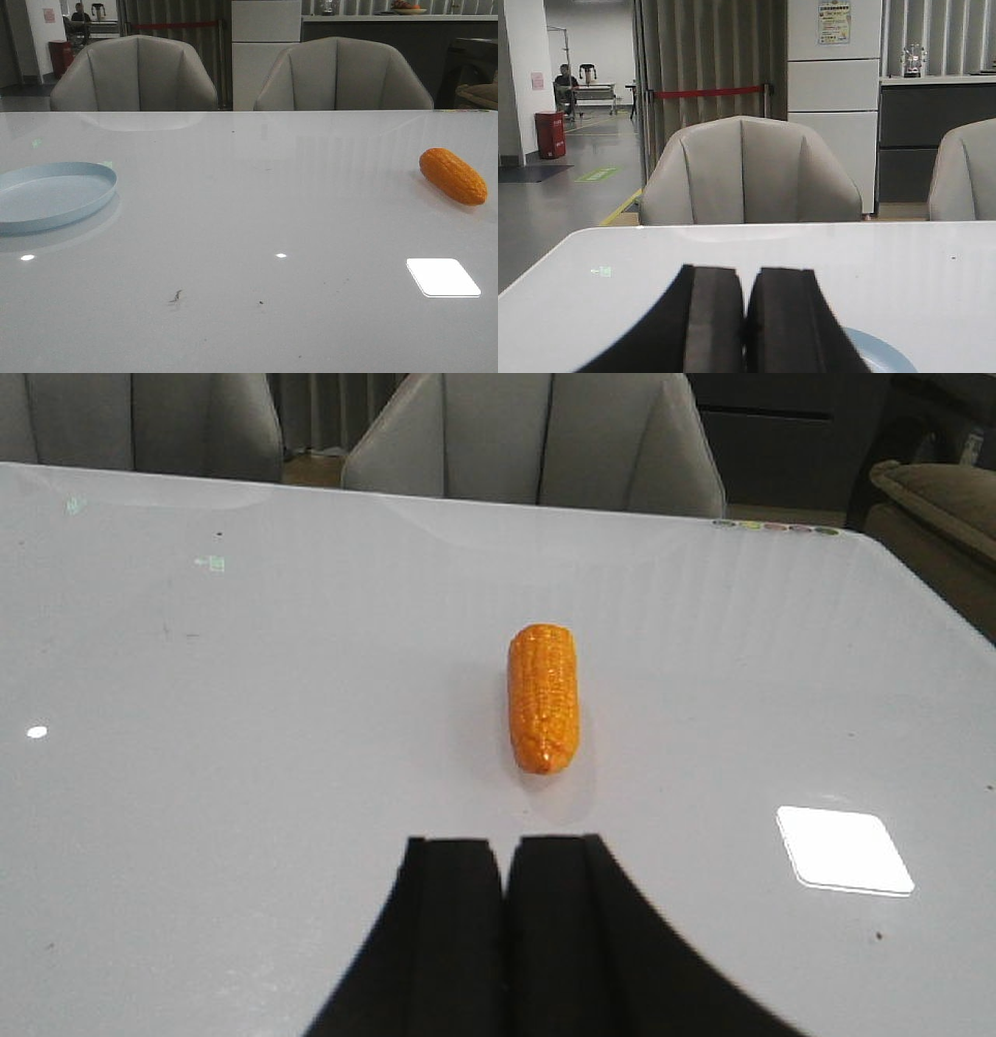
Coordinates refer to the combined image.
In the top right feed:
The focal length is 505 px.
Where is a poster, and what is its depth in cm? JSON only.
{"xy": [834, 22], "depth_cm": 295.5}
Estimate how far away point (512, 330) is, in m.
0.58
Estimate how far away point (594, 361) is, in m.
0.08
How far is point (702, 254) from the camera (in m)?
0.79
